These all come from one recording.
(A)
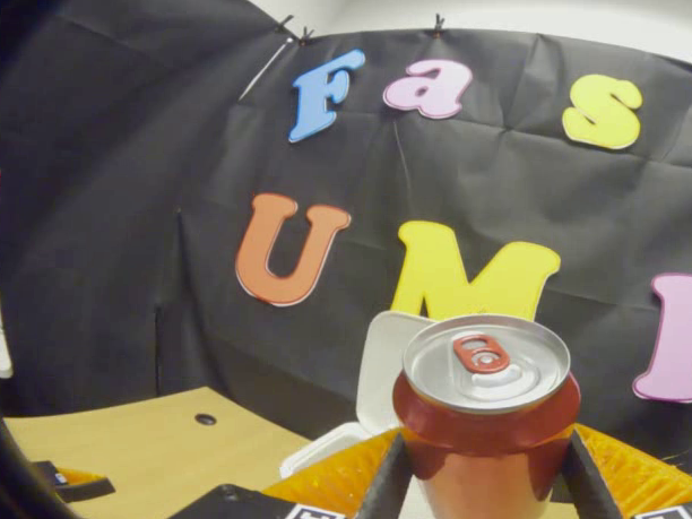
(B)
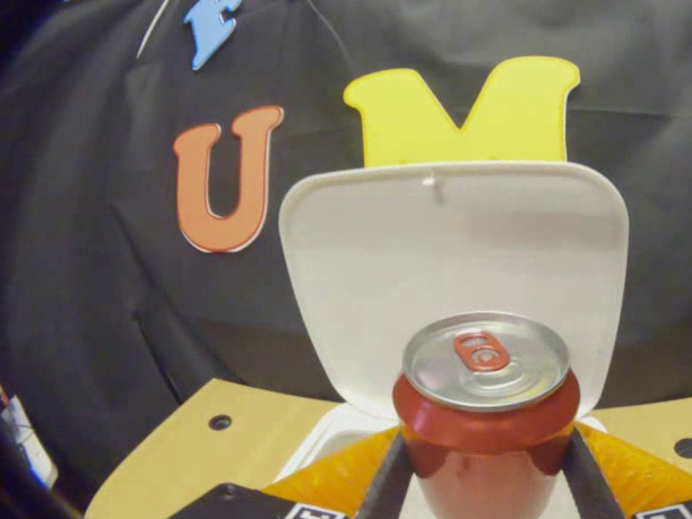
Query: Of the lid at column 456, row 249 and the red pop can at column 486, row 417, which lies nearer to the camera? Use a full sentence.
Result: Of the lid at column 456, row 249 and the red pop can at column 486, row 417, the one in front from the camera's view is the red pop can.
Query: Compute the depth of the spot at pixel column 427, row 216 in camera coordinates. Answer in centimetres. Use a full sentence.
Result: The depth at the spot at pixel column 427, row 216 is 18.1 cm.
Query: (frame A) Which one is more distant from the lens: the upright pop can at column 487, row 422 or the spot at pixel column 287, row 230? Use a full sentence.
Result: Seen from the camera, of the upright pop can at column 487, row 422 and the spot at pixel column 287, row 230 the further one is the spot at pixel column 287, row 230.
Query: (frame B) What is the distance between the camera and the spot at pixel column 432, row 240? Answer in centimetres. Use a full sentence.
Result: The depth of the spot at pixel column 432, row 240 is 18.5 cm.
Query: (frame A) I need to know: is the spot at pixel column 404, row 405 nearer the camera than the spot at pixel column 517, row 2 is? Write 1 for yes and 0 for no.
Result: 1
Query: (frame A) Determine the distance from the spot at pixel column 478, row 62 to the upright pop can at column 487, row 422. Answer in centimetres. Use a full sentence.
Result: The segment joining the spot at pixel column 478, row 62 and the upright pop can at column 487, row 422 has a length of 103.8 cm.
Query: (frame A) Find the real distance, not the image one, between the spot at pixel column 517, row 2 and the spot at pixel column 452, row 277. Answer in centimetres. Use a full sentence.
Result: The spot at pixel column 517, row 2 and the spot at pixel column 452, row 277 are 110.0 cm apart.
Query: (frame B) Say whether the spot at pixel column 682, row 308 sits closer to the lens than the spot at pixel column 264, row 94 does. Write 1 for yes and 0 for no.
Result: 1
